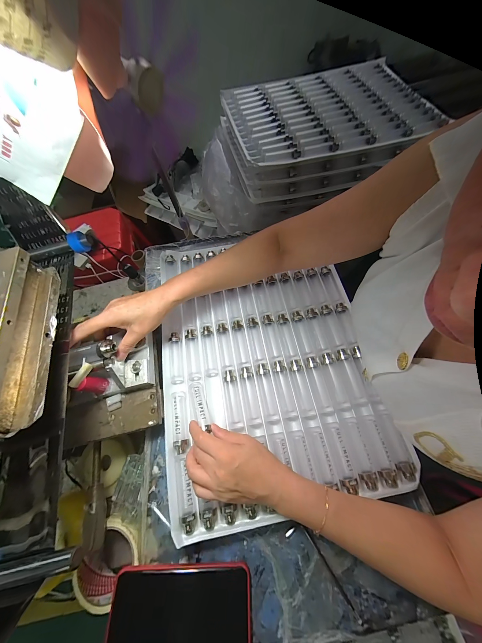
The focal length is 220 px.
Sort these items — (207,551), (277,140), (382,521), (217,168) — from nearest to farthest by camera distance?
(382,521)
(207,551)
(277,140)
(217,168)

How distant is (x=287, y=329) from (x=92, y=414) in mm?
327

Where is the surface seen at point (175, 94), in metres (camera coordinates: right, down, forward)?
(-0.234, -0.816, 0.778)

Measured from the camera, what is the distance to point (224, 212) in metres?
0.552

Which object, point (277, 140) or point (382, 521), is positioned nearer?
point (382, 521)

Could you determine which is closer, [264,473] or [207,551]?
[264,473]

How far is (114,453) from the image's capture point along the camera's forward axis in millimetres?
385

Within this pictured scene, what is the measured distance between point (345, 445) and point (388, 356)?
0.138 metres

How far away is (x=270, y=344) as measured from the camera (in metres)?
0.366

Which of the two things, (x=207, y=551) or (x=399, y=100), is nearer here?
(x=207, y=551)

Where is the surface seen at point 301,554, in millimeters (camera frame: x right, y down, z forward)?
(79, 303, 282)

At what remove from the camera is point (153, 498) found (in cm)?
30.6

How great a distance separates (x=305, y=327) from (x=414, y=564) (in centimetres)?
29.3

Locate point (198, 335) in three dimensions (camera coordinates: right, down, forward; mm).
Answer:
(-75, 25, 380)

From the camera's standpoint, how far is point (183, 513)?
276mm

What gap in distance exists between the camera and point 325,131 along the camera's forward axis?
18.26 inches

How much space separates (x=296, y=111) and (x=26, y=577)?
811 millimetres

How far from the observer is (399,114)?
1.559 feet

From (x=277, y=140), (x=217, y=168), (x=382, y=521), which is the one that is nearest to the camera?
(x=382, y=521)

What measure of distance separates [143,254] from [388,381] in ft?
1.679

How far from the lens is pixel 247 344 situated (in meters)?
0.371

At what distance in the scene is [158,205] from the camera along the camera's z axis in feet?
3.488

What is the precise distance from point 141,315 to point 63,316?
84mm
